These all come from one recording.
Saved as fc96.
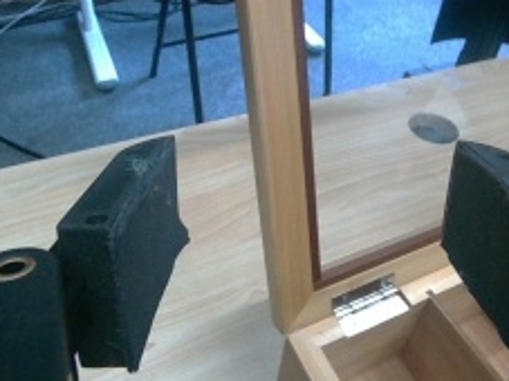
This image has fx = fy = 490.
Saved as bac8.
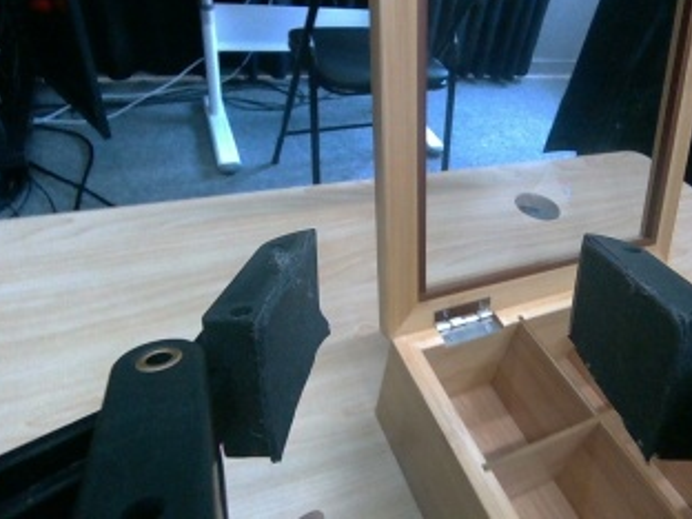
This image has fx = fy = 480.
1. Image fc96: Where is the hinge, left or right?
Right
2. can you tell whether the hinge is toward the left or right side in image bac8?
Right
